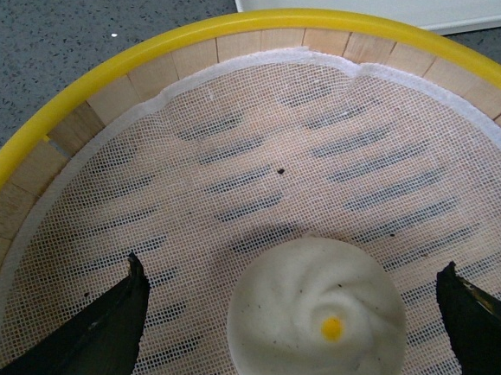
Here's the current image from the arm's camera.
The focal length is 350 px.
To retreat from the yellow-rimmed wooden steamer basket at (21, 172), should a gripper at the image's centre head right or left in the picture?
right
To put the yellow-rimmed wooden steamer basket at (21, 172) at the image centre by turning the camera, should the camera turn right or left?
left
